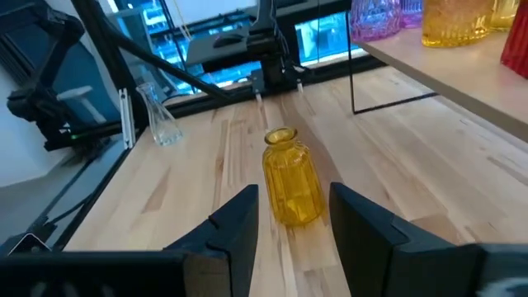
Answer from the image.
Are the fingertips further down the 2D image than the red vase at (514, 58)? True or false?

True.

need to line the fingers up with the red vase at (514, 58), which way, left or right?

Right.

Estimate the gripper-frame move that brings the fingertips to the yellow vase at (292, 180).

Go 14 mm right, 76 mm down and 161 mm forward.

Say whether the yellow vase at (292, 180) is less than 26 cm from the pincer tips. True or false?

True.

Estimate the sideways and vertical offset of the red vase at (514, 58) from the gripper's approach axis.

The in-plane displacement from the gripper axis to the red vase at (514, 58) amounts to 181 mm right and 49 mm up.

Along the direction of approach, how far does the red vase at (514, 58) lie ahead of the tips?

124 mm more.

